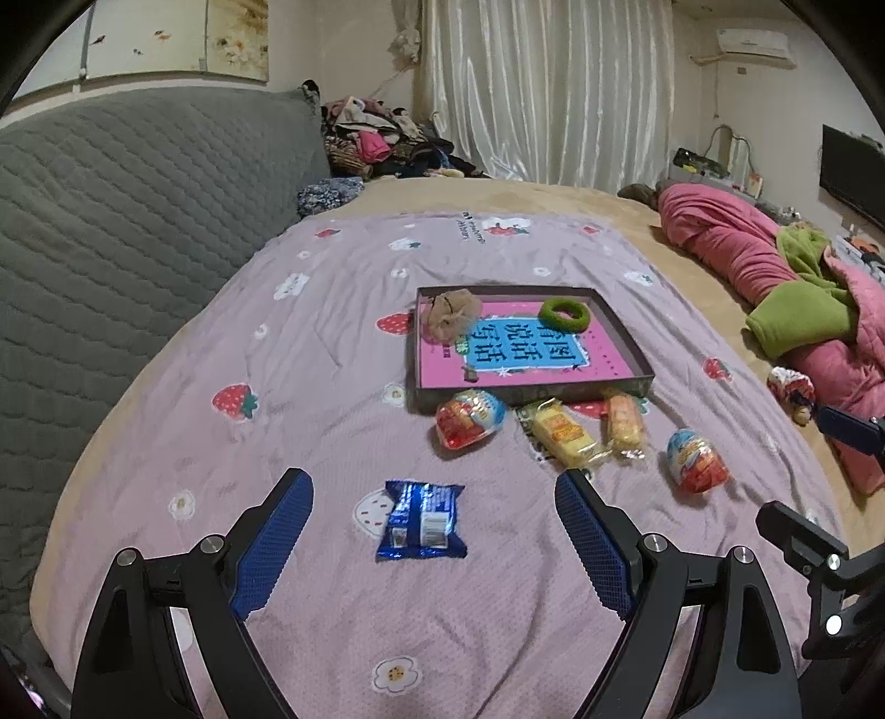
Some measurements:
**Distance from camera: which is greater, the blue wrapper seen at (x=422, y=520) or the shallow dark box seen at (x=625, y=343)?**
The shallow dark box

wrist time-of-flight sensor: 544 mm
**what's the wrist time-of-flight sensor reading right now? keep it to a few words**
544 mm

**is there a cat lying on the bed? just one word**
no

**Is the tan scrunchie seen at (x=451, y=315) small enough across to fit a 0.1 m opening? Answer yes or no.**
Yes

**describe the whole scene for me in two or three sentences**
it's a bedroom seen from over a bed, with black gripper fingers with blue pads reaching in from the bottom. small packaged items and a shallow box are spread on a pink patterned sheet, with piles of clothes and bedding around the edges. behind the bed there are pale shiny curtains, and an air conditioner is mounted high on the wall to the right.

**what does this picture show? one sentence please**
a robot gripper is over a bed with a pink strawberry-print sheet, where some wrapped snacks lie near a shallow box holding a couple of hair ties.

